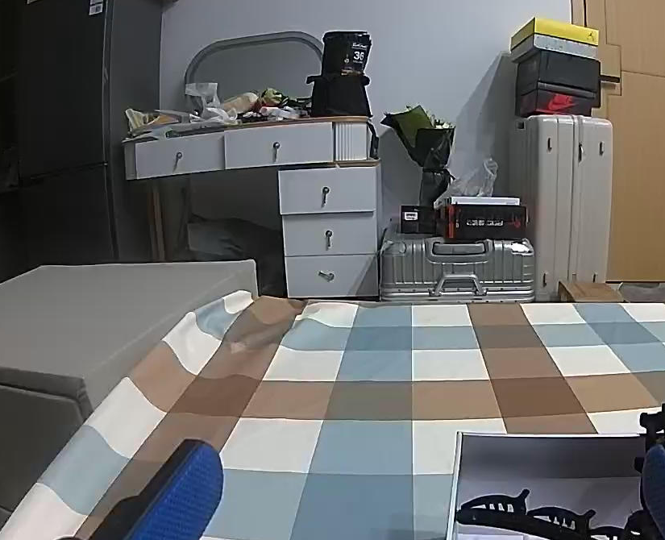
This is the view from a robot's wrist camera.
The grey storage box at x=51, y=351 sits 0.4 m from the camera.
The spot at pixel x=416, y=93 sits 2.0 m from the camera.
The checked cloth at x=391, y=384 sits 0.4 m from the camera.
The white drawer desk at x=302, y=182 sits 1.7 m from the camera.
